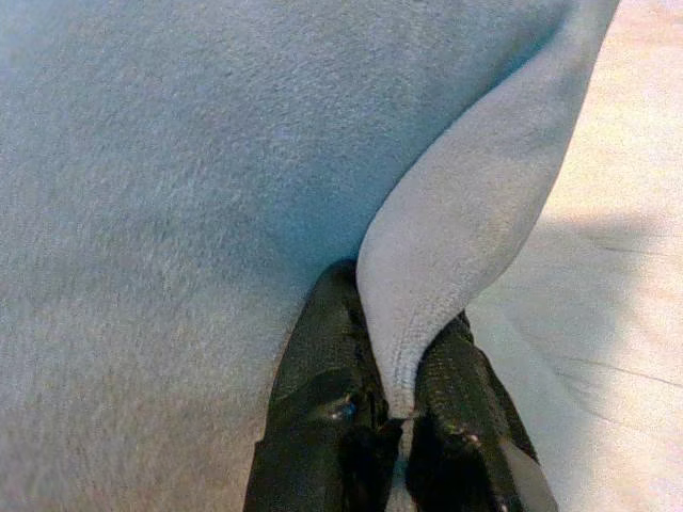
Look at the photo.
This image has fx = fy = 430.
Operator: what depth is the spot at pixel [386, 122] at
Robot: Maybe 9.2 cm.
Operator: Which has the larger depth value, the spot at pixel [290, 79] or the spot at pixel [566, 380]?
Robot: Looks like the spot at pixel [566, 380].
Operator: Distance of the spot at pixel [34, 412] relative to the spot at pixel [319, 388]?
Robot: It comes to 4.5 cm.
